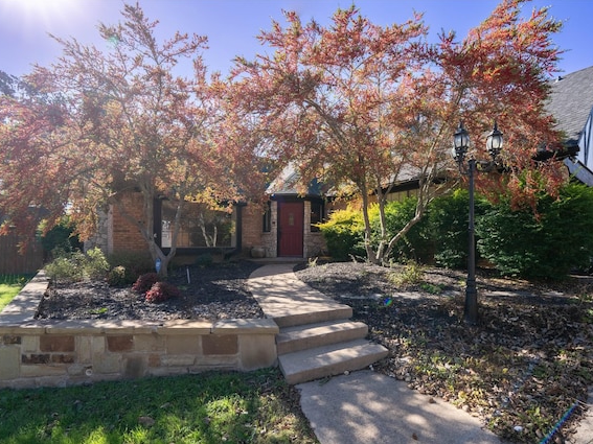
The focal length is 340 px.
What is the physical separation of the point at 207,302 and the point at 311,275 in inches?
111

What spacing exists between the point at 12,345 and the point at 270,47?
5.40 meters

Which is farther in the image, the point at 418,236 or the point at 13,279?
the point at 13,279

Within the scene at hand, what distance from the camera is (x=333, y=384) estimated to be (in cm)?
305

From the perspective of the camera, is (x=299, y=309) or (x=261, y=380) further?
(x=299, y=309)

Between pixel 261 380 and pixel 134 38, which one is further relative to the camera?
pixel 134 38

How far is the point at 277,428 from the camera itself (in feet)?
8.09

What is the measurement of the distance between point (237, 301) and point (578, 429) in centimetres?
378

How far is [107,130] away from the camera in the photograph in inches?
208

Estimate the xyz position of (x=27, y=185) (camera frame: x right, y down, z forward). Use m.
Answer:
(-3.84, -0.52, 4.87)

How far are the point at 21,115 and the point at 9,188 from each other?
1102 millimetres

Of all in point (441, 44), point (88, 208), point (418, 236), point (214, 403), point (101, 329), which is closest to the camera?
point (214, 403)

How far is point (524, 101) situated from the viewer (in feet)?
16.9

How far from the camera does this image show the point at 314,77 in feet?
19.0

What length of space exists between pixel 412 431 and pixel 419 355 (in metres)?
1.17

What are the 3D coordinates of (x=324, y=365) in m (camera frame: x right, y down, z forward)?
(0.27, 1.37, 3.22)

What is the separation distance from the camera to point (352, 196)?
9224mm

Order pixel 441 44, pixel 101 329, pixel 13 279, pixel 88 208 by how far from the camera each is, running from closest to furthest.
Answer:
pixel 101 329, pixel 441 44, pixel 88 208, pixel 13 279

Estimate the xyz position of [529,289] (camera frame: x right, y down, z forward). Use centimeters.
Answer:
(401, 117, 571)

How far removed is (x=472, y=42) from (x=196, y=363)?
587 cm

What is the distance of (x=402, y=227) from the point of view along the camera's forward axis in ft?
28.3

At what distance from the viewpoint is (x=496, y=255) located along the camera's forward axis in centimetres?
653

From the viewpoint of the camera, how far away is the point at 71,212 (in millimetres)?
6554
